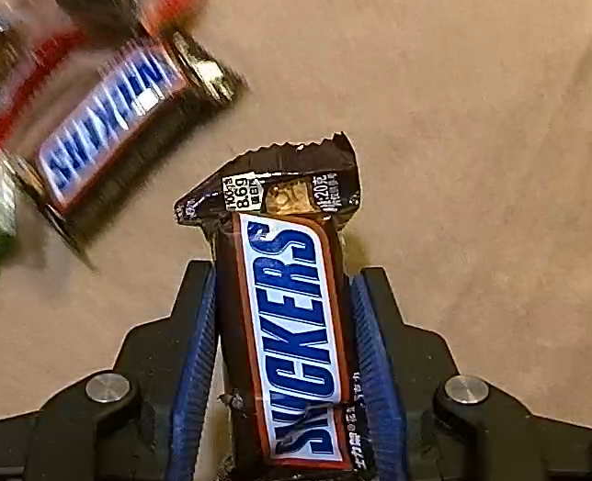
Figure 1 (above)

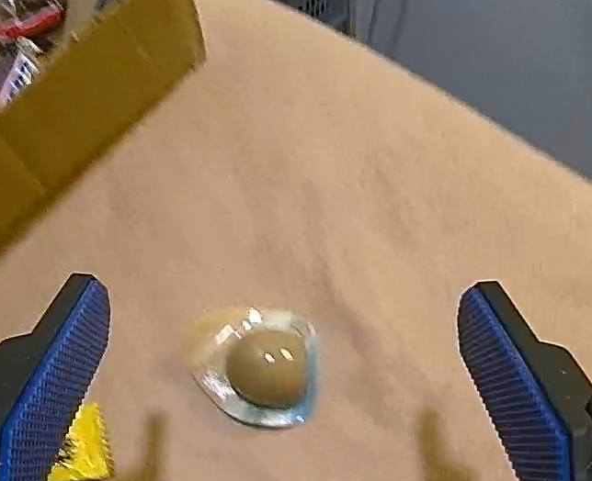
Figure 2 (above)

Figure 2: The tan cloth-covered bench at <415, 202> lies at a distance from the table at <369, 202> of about 2 cm.
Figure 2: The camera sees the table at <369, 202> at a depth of 21 cm.
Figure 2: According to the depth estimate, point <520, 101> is 74 cm from the camera.
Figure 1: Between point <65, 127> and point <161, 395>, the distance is 10 cm.
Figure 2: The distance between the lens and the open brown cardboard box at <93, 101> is 21 cm.
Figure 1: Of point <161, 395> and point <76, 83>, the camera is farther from point <76, 83>.
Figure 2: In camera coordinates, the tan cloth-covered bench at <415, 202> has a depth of 21 cm.
